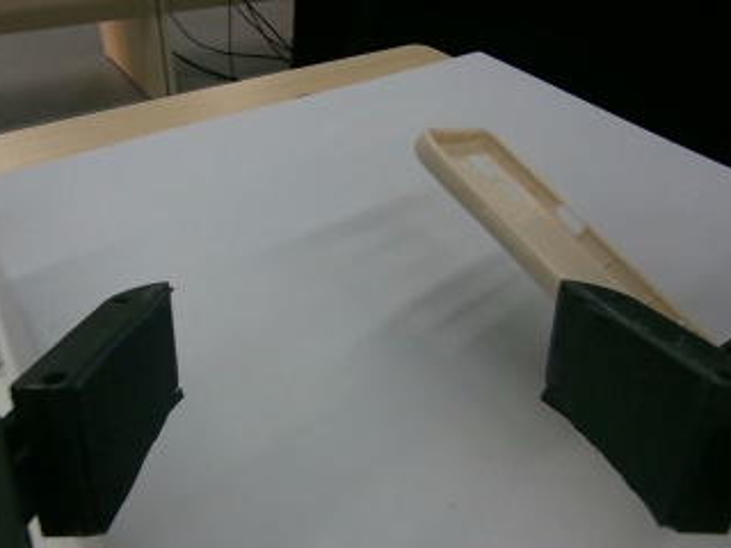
The surface at x=396, y=366 appears at a camera distance of 27.5 centimetres.
Measured from the camera, the surface at x=656, y=441 is 7.7 centimetres away.
In terms of distance to the camera, between the surface at x=604, y=498 and the surface at x=460, y=341 the larger belongs to the surface at x=460, y=341.
In this photo, of the surface at x=453, y=364 and the surface at x=140, y=213, the one closer to the camera is the surface at x=453, y=364.
Seen from the camera, the surface at x=716, y=462 lies at a depth of 7.1 centimetres.
